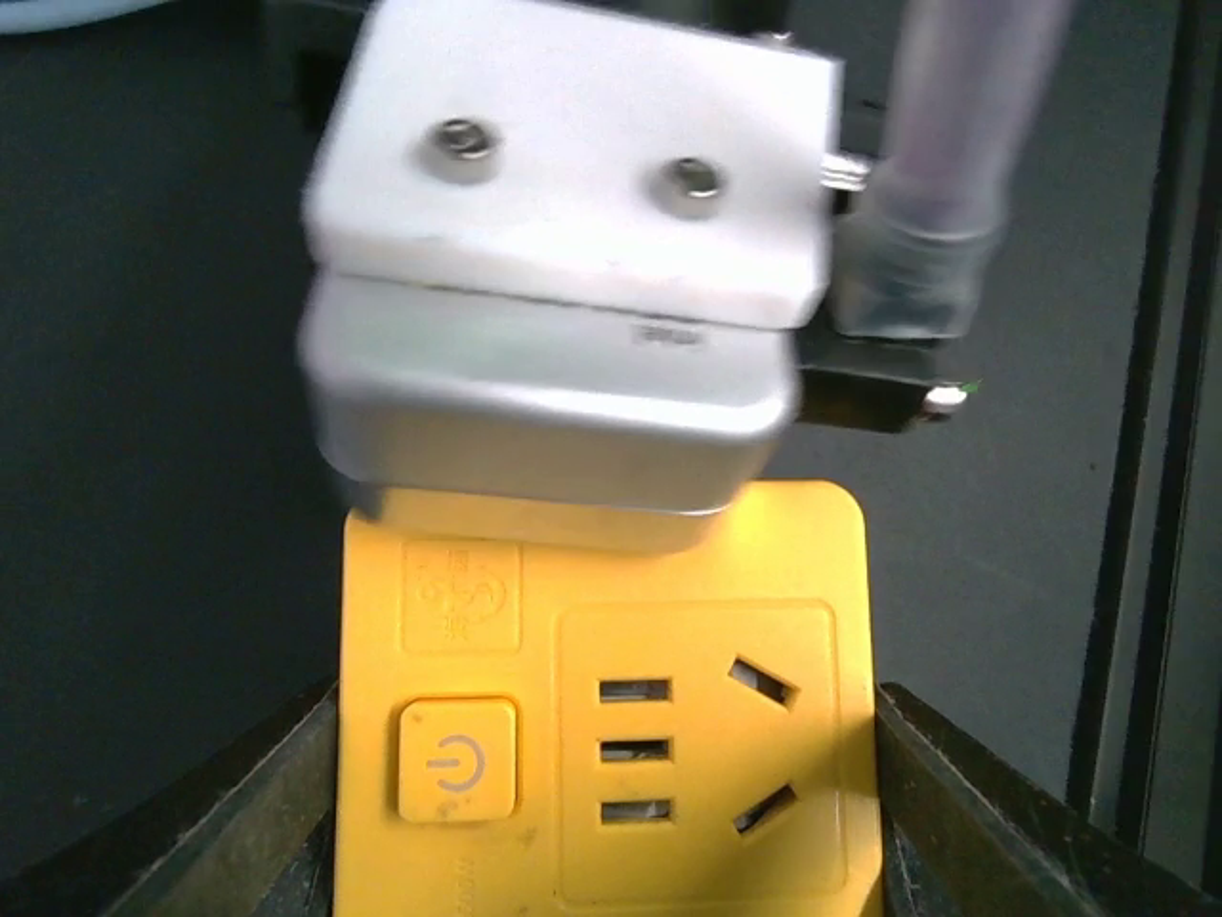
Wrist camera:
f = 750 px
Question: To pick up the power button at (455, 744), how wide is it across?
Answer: 1.2 centimetres

